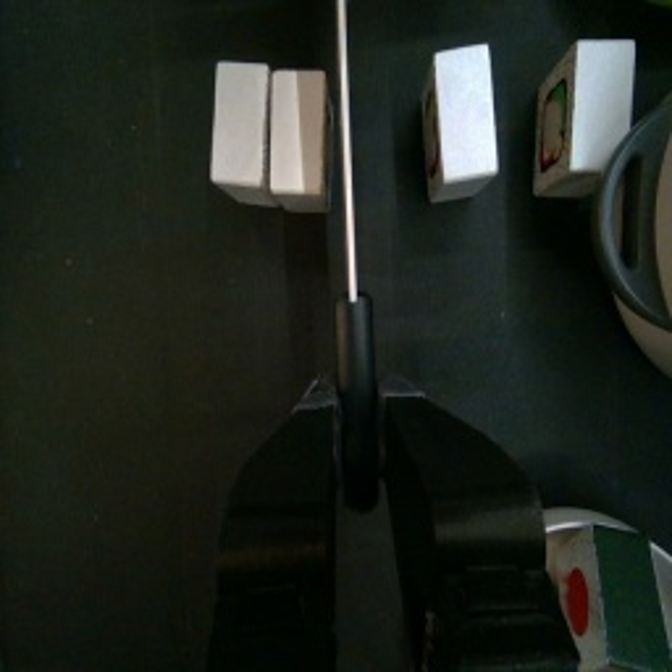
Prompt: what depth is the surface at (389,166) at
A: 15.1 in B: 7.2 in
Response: B

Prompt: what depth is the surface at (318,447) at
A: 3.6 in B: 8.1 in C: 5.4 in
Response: A

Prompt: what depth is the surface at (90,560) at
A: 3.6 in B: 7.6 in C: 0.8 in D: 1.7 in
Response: B

